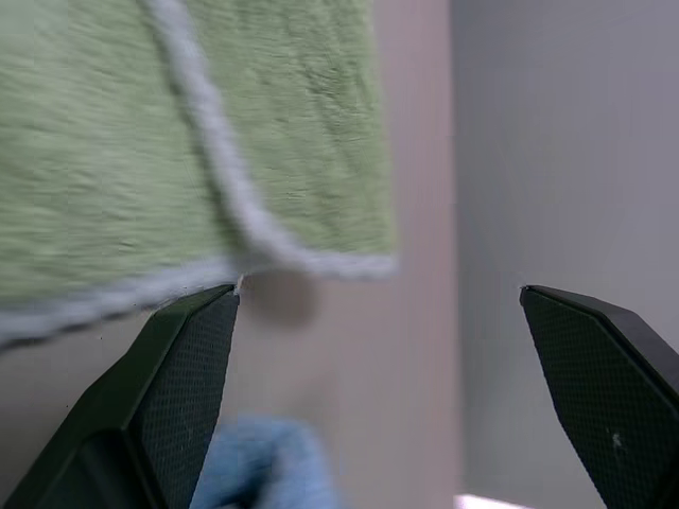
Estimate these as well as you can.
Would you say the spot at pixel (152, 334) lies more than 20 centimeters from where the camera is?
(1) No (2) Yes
(1) No
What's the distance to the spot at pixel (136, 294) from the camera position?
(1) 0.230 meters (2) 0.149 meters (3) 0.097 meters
(3) 0.097 meters
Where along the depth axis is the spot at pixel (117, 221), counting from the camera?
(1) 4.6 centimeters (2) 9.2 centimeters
(2) 9.2 centimeters
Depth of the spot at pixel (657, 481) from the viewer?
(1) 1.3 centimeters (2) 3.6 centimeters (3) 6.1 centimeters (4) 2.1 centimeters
(3) 6.1 centimeters
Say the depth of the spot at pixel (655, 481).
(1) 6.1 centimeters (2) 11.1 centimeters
(1) 6.1 centimeters
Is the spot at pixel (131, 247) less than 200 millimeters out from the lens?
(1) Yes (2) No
(1) Yes
